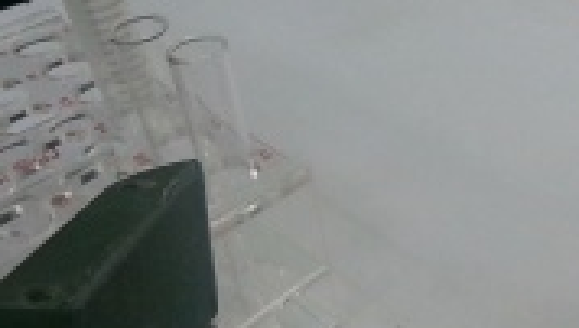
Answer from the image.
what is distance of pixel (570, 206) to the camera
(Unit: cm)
26.8
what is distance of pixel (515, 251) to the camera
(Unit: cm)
25.4
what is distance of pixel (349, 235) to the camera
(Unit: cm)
27.6
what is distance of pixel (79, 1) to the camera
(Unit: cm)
19.9
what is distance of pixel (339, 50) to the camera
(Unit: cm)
39.7
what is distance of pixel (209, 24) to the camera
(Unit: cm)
44.3
